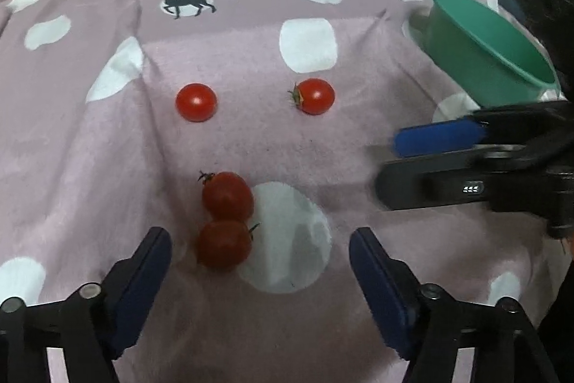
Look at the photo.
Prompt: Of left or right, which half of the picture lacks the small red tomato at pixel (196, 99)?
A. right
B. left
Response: A

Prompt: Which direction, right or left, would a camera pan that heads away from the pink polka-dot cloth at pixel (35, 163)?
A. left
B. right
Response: B

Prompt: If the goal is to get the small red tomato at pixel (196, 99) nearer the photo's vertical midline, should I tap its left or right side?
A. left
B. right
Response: A

